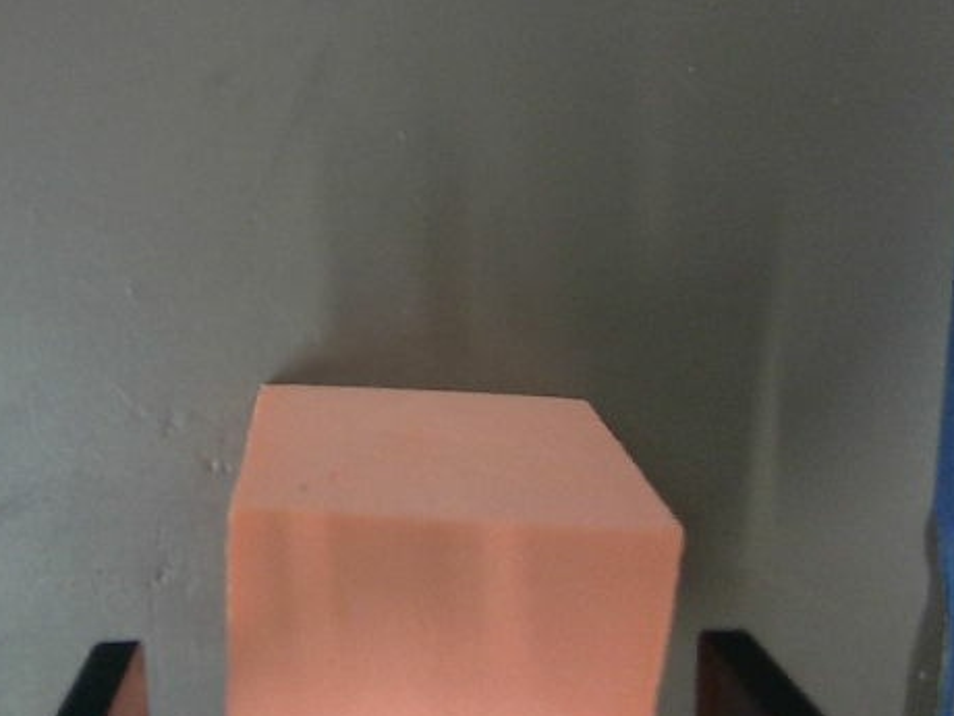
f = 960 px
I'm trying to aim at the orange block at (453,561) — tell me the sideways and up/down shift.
Right by 0.3 centimeters / up by 2.9 centimeters

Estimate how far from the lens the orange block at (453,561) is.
12.6 centimeters

